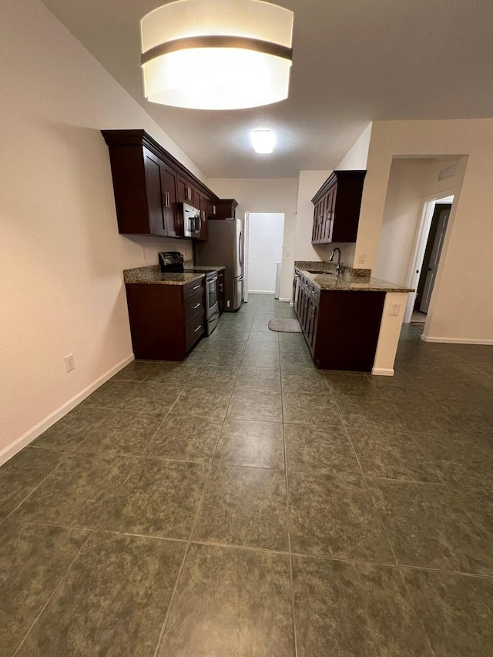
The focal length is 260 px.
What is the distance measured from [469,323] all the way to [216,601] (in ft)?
14.5

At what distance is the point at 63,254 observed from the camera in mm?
1938

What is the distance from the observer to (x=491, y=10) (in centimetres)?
167

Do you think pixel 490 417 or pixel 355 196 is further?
pixel 355 196

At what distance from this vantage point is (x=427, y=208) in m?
4.21

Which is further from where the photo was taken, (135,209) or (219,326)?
(219,326)

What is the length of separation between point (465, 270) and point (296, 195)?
3.69 m

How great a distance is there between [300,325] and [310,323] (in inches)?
41.2

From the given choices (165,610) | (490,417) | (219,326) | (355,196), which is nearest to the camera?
(165,610)

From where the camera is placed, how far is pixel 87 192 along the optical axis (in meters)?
2.16

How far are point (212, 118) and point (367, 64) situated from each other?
1.71 m

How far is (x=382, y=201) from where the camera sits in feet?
10.8

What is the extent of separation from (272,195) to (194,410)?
5361 millimetres

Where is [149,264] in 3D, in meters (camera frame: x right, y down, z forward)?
(-1.22, -0.80, 3.22)

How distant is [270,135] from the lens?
11.3ft

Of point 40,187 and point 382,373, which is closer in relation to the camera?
point 40,187

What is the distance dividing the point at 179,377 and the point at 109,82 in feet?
9.28

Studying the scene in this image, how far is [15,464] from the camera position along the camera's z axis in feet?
5.14

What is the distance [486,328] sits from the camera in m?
3.69

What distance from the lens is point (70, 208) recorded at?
1987mm

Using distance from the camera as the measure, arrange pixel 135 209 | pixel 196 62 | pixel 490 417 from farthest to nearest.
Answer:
pixel 135 209, pixel 490 417, pixel 196 62

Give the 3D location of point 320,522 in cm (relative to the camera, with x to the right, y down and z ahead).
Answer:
(36, 94, 125)

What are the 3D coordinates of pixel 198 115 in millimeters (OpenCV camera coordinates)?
(-564, -2492, 3021)
